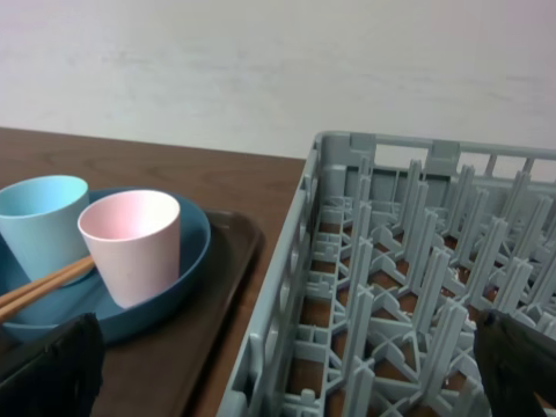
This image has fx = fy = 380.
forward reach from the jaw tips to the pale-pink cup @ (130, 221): 0.217 m
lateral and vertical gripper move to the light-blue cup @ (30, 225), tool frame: left: 0.194 m, down: 0.061 m
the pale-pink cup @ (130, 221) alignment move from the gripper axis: left: 0.131 m, down: 0.075 m
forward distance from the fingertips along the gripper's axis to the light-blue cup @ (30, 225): 0.182 m
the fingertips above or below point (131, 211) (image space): below
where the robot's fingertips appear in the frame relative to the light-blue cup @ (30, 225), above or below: below
